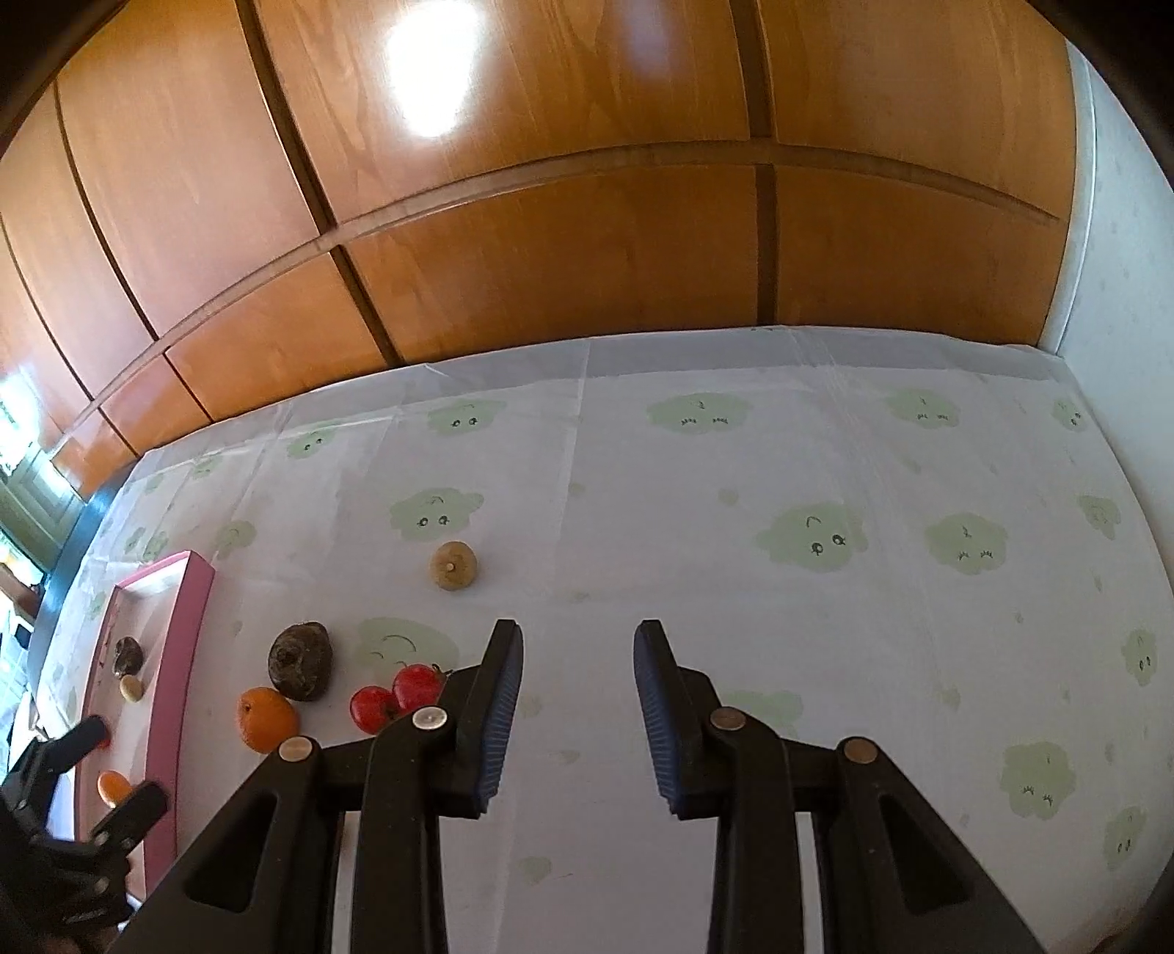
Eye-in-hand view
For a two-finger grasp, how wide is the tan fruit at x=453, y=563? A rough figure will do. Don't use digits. twenty-seven millimetres
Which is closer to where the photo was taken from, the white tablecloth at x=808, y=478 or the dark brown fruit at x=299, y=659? the dark brown fruit
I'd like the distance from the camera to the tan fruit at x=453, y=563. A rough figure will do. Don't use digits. two hundred thirty-eight millimetres
